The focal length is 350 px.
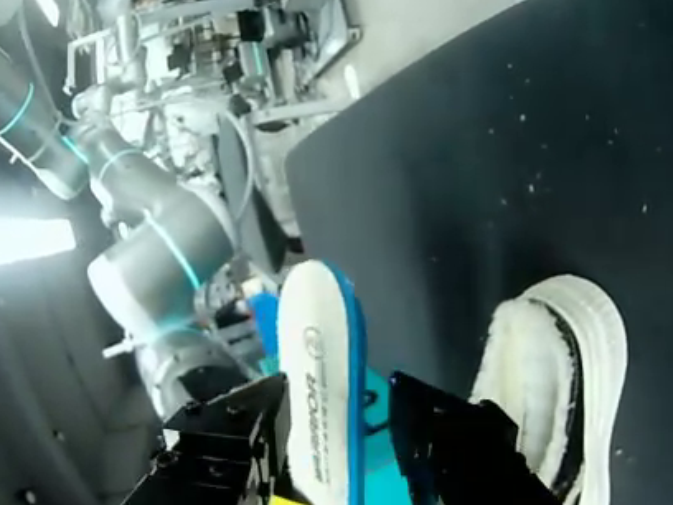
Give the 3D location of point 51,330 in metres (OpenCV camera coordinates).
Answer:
(-3.027, 0.827, 2.722)

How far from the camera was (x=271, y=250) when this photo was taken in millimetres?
1276

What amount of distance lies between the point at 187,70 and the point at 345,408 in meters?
3.773

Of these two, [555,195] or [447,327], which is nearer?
[555,195]

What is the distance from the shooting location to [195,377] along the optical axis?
269mm

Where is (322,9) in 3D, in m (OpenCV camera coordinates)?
(-0.079, -1.341, 1.585)

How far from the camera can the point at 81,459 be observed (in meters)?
2.417

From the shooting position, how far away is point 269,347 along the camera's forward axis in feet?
4.873

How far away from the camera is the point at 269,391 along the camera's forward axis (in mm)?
96

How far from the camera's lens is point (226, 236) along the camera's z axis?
36.4cm

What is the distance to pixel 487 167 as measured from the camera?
0.213 meters

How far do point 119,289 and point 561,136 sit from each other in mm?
379

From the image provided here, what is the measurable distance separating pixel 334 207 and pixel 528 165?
0.339 metres

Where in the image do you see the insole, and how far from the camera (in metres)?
[314,393], 0.128 metres

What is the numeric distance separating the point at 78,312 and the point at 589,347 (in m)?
4.794

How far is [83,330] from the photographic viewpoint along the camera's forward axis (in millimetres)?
3469

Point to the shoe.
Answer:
[560, 375]

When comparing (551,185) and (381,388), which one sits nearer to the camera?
(551,185)

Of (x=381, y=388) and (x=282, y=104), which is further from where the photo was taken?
(x=282, y=104)
